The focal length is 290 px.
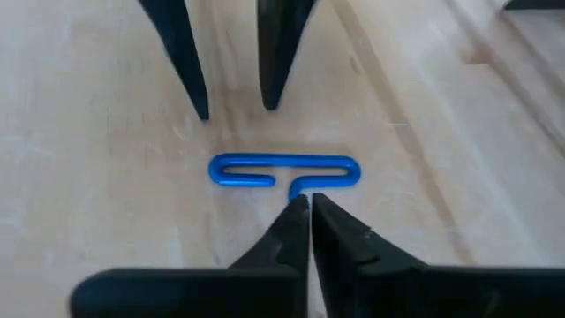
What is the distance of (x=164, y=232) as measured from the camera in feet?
0.414

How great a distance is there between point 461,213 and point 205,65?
17.1cm

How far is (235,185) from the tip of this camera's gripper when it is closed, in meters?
0.046

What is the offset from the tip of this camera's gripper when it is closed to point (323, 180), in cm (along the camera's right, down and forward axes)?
(1.2, -0.6, 4.2)

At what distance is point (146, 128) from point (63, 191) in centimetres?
4.5

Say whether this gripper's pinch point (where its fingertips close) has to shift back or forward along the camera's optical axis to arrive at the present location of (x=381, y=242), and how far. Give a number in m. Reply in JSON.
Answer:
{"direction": "back", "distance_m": 0.042}

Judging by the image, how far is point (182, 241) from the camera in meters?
0.126

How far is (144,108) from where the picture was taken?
151 mm

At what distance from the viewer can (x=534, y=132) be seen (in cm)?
20.3

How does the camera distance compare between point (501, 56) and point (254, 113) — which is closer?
point (254, 113)

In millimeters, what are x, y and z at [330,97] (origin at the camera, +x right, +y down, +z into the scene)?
(31, -37, 179)

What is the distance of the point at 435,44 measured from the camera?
0.740 ft

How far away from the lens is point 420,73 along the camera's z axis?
20.6cm

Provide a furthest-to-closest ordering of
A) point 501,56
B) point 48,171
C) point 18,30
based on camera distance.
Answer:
point 501,56, point 18,30, point 48,171

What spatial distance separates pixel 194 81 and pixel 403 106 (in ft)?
0.443

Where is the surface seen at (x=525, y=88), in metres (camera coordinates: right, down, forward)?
(0.192, -0.053, 0.223)

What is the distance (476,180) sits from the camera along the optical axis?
6.81 inches

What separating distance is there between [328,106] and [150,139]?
103 mm

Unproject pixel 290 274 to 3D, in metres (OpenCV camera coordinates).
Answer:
(0.001, 0.014, 0.035)

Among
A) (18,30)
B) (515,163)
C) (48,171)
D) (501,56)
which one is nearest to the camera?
(48,171)

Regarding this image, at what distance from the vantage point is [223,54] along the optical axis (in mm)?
178

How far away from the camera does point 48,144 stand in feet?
0.438

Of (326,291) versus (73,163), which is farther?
(73,163)

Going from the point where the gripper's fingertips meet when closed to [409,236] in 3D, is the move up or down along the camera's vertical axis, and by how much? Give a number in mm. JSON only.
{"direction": "down", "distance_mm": 23}

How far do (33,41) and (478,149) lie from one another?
27.1 cm

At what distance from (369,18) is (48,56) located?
0.703 feet

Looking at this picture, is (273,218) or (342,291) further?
(273,218)
